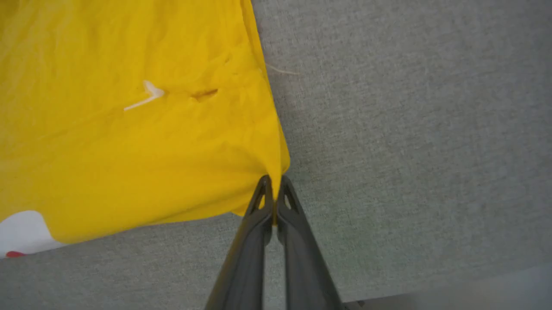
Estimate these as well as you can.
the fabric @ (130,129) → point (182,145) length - 4 centimeters
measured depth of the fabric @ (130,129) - 13 centimeters
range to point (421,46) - 12 centimeters
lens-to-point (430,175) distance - 12 centimeters
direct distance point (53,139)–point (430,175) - 25 centimeters
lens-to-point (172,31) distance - 13 centimeters
